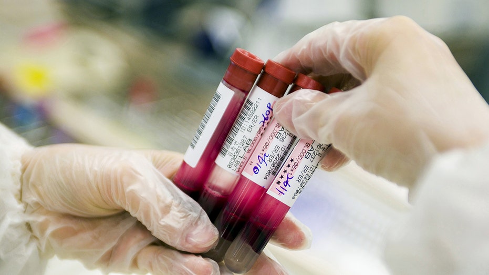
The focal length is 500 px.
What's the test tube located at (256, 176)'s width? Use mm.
about 13 millimeters
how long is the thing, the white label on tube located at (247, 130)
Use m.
about 0.038 meters
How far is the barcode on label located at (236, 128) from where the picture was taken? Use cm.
about 22.0 centimeters
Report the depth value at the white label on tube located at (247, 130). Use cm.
about 21.6 centimeters
